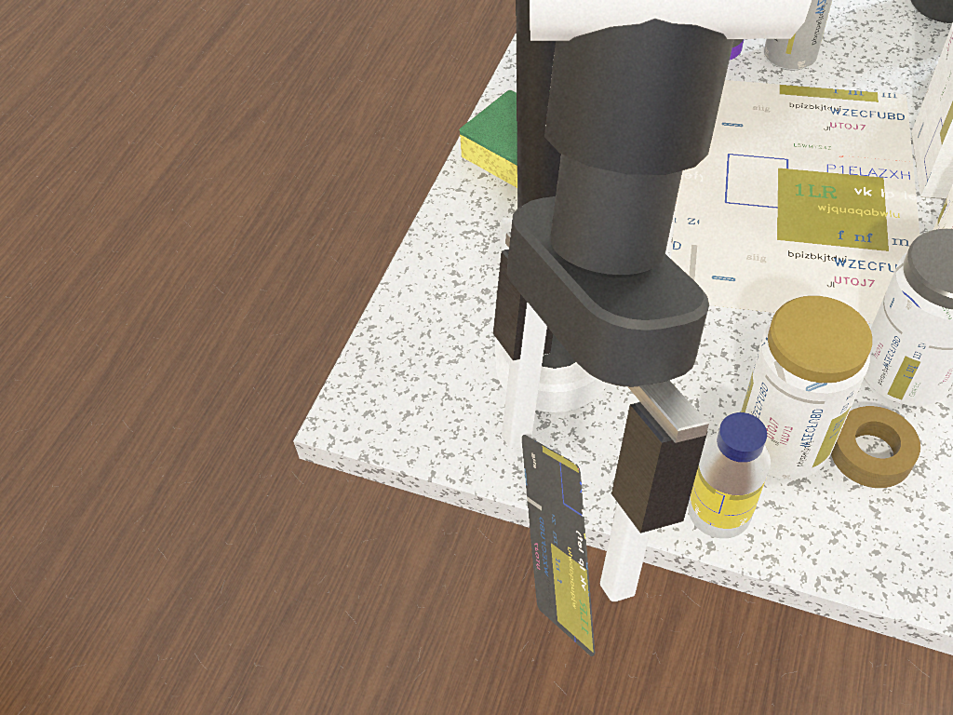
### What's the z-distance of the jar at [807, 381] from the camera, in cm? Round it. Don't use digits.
Sixty-six centimetres

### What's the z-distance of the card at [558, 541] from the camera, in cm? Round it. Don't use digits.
Forty-four centimetres

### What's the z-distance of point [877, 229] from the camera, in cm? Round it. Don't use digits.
Ninety centimetres

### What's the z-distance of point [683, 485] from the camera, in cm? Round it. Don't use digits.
Thirty-five centimetres

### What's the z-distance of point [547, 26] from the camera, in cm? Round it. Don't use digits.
Twenty-nine centimetres

